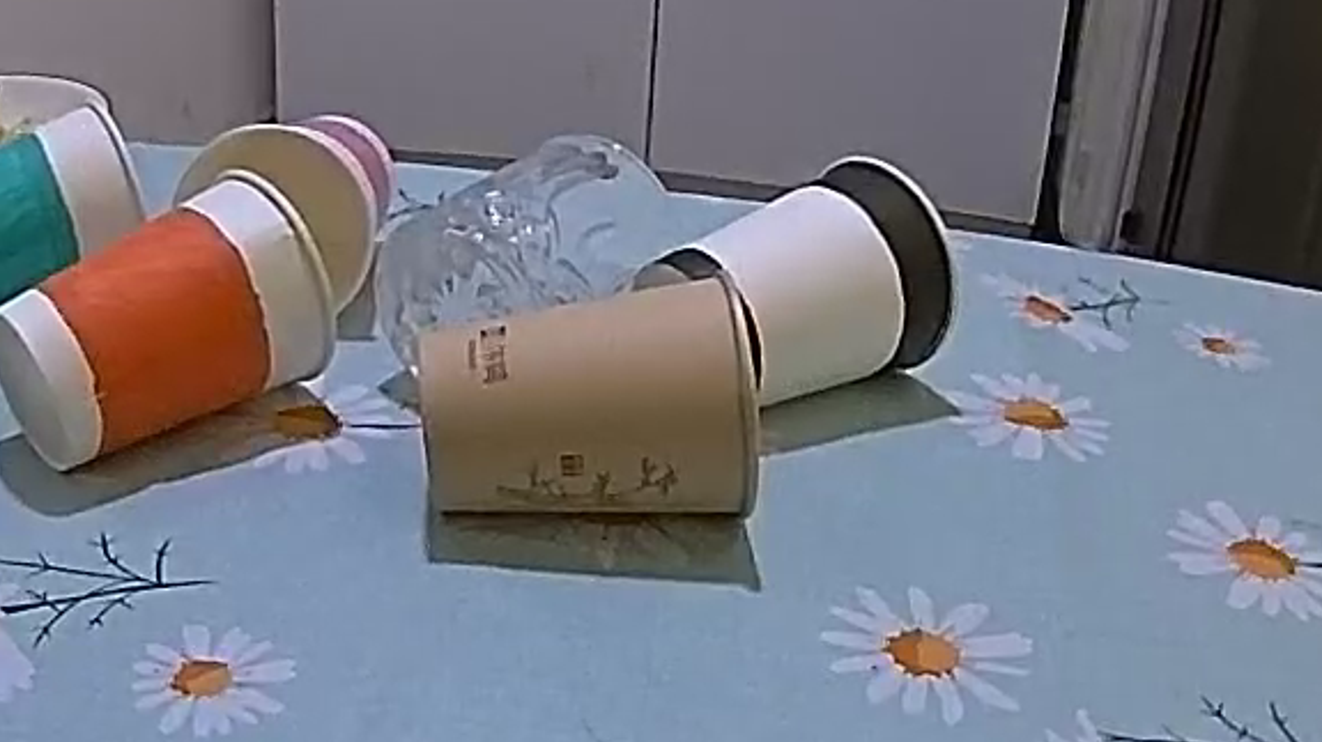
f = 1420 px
Which direction should the brown paper cup at pixel (628, 412) be nudged, left or right, to bring it sideways toward the teal-banded cup at pixel (28, 205) in the picture? -> left
Which has fewer pixel columns between it and the image's left edge: the teal-banded cup at pixel (28, 205) or the brown paper cup at pixel (628, 412)? -> the teal-banded cup
Looking from the bottom of the picture upward, is the brown paper cup at pixel (628, 412) seen earlier than the teal-banded cup at pixel (28, 205)? -> yes
